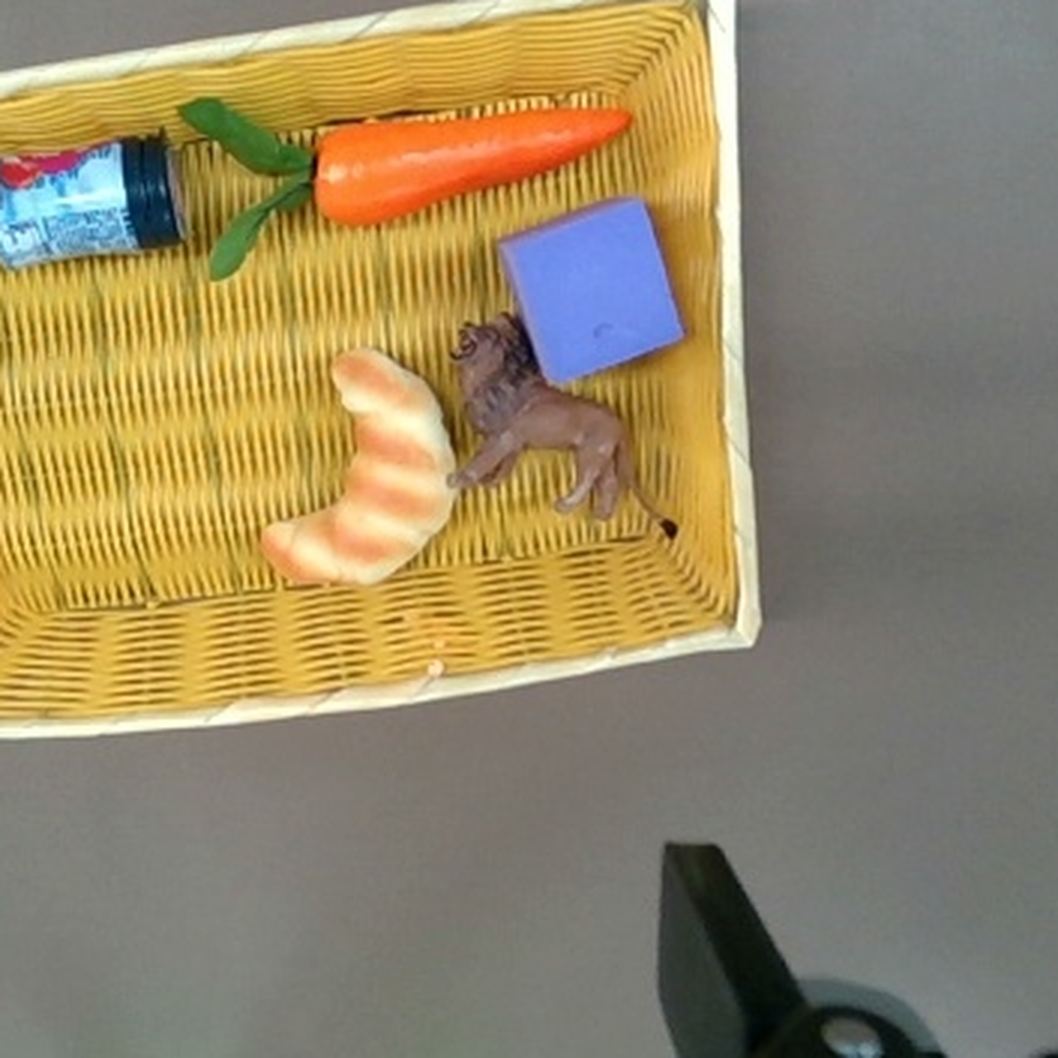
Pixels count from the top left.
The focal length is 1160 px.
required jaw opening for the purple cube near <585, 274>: 6.0 cm
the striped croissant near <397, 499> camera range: 52.6 cm
